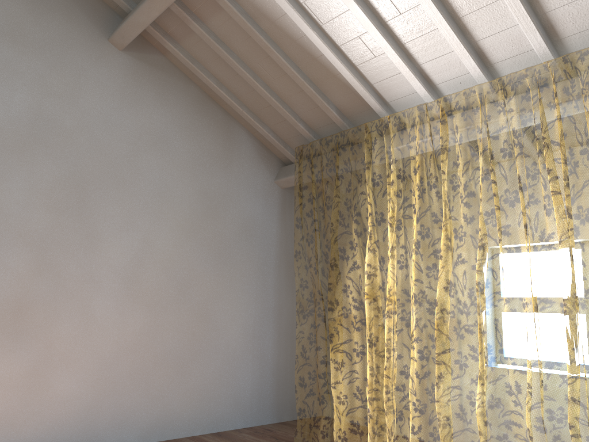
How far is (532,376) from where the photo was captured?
1031 centimetres

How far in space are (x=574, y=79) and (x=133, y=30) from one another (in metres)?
9.26

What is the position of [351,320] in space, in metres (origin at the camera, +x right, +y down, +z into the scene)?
(1.58, 2.77, 14.23)

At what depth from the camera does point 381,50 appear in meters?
3.60

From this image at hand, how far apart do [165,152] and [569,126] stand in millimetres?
9174

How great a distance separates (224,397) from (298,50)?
3.03 m

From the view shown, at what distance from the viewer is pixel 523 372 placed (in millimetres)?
10613

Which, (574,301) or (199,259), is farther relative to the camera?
(574,301)

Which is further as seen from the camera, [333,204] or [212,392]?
[333,204]

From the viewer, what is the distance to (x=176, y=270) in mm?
4402

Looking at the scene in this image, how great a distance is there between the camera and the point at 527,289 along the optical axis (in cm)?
1004

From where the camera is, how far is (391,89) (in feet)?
12.8

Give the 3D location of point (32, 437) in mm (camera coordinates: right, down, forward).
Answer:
(-1824, 1504, 3551)

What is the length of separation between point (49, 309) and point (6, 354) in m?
0.40

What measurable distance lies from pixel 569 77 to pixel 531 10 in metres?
8.28

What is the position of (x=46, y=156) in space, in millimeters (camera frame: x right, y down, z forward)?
(-1859, -480, 3822)

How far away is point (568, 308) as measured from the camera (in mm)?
15970

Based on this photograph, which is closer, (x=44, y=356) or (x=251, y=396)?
(x=44, y=356)

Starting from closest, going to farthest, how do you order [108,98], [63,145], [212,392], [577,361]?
[63,145], [108,98], [212,392], [577,361]

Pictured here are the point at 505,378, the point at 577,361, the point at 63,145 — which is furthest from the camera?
the point at 577,361

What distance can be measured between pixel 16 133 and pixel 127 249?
118 centimetres

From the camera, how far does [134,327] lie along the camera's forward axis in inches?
162

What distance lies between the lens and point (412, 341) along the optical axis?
49.0ft
